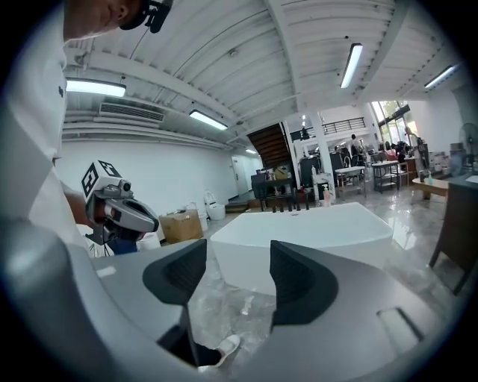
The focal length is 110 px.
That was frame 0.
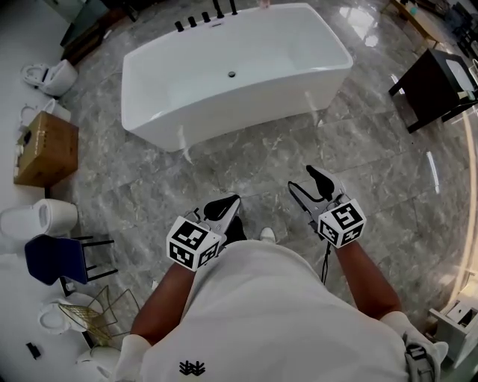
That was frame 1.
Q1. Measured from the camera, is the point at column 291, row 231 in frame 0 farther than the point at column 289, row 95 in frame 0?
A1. no

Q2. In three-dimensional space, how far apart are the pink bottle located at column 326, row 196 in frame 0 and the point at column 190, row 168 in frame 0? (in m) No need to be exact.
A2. about 3.5 meters

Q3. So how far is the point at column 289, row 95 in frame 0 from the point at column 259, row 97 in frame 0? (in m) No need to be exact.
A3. about 0.8 meters

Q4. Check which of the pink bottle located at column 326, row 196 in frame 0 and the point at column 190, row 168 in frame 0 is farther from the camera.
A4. the point at column 190, row 168 in frame 0

